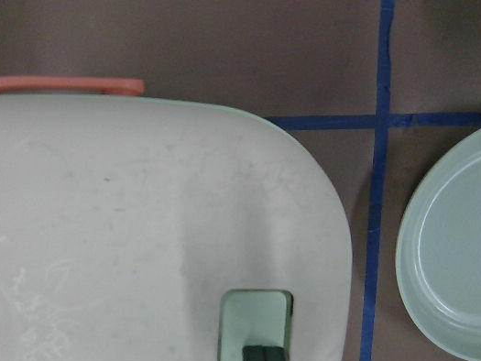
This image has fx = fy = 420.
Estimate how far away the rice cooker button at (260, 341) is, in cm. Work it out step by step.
Actual size: about 2.6 cm
Endpoints: (218, 339), (288, 343)
Size in pixels = sqrt((288 - 218)^2 + (343 - 339)^2) = 70 px
Depth = focal length * actual size / size in pixels = 420 * 2.6 / 70 = 15.6 cm
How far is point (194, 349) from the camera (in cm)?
14.9
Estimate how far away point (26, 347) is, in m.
0.145
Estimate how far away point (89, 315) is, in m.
0.143
